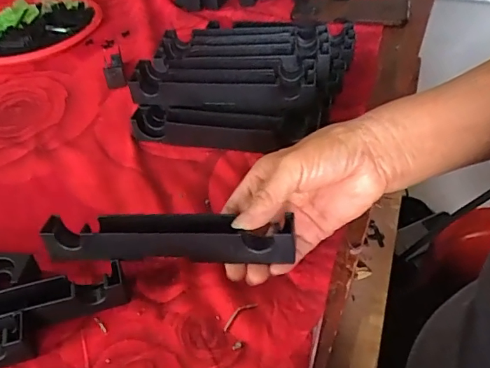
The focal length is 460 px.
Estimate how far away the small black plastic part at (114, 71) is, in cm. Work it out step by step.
Edge pixels: (111, 55), (116, 88)
Physical size ≈ 4.5 cm
Size in pixels = √((116 - 111)² + (88 - 55)²) = 33 px
Distance = focal length · physical size / size in pixels = 460 · 4.5 / 33 = 62.7 cm
